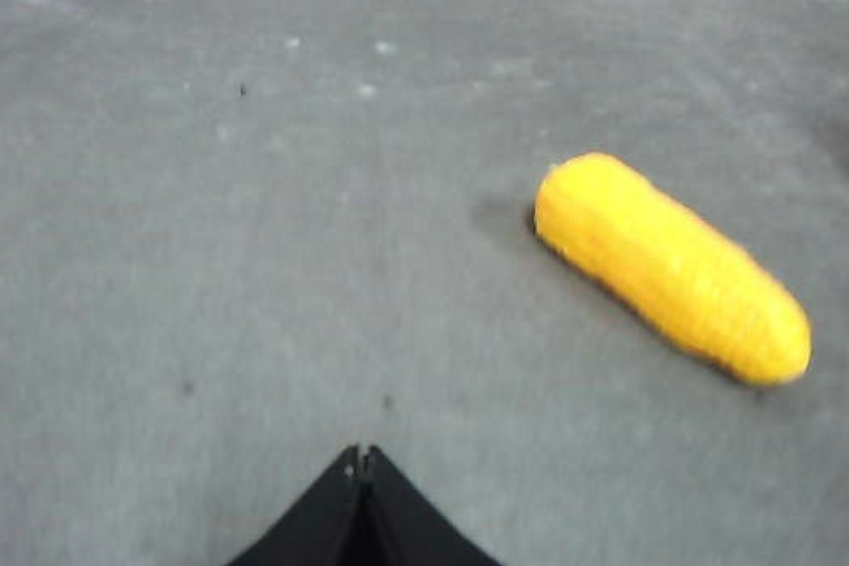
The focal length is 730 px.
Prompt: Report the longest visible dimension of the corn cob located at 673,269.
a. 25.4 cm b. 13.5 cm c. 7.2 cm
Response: b

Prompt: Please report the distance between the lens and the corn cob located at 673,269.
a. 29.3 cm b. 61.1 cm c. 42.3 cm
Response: a

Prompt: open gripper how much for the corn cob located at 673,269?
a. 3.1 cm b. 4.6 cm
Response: b

